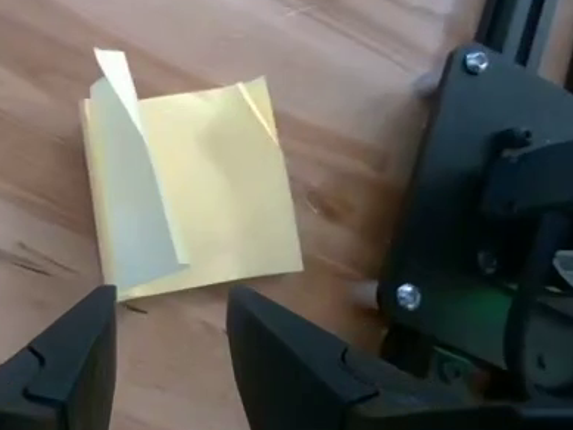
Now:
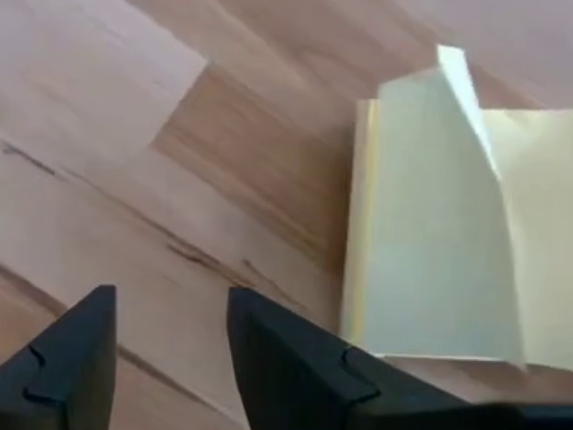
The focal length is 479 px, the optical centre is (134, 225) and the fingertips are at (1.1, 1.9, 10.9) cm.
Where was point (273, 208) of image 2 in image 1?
[34, 196]
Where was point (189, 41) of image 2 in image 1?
out of view
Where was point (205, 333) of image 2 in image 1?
out of view
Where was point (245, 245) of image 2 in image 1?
[17, 230]
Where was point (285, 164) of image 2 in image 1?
[38, 161]
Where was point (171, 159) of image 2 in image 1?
out of view
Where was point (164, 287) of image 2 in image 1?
out of view
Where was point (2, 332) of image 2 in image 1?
out of view
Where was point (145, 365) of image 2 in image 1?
out of view
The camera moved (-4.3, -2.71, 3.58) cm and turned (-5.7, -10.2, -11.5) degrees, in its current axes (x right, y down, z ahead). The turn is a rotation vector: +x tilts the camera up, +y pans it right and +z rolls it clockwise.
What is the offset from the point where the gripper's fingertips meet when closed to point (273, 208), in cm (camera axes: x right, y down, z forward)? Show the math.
Match in image 1: (34, 196)
Lens distortion: small
Without the rotation = (34, 196) rotated by (5.7, 10.2, 11.5) degrees = (132, 138)
Shift in x = 132 − 273 = -141 px
Pixels from centre = 132 − 134 = -2 px
Depth = (focal length × move right − pixels from centre × move ahead) / shift = (479 × (-4.3) − (-2) × 3.58) / (-141) = (-2059.7 − (-7.16)) / (-141) = -2052.54 / (-141) = 14.6 cm
Right of the camera = (x − centre x) × depth / focal length = (273 − 134) × 14.6 / 479 = 4.2 cm
Down from the camera = (y − centre y) × depth / focal length = (208 − 225) × 14.6 / 479 = -0.5 cm
From the fingertips = (right, down, depth) − fingertips = (4.2, -0.5, 14.6) − (1.1, 1.9, 10.9) = (3.1, -2.4, 3.7) cm
Is that point where the fingertips would close? no
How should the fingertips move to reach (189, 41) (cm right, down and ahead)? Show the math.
Match in image 1: out of view, so can't triangulate
Estimated depth ≈ 14.4 cm
Right of the camera = (x − centre x) × depth / focal length = (189 − 134) × 14.4 / 479 = 1.7 cm
Down from the camera = (y − centre y) × depth / focal length = (41 − 225) × 14.4 / 479 = -5.5 cm
From the fingertips = (right, down, depth) − fingertips = (1.7, -5.5, 14.4) − (1.1, 1.9, 10.9) = (0.6, -7.4, 3.5) cm
Is that point where the fingertips would close? no
